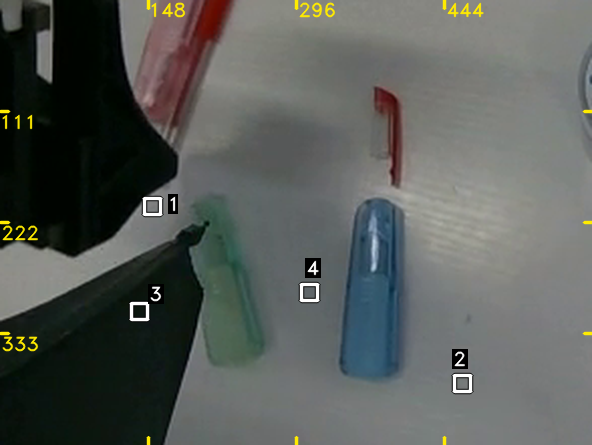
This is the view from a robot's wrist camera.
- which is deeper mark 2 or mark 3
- mark 2
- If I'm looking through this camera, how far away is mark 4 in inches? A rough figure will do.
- 16 inches
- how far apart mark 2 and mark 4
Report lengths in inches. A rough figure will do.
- 3 inches
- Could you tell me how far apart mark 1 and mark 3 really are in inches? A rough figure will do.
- 12 inches
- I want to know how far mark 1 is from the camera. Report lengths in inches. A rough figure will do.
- 17 inches
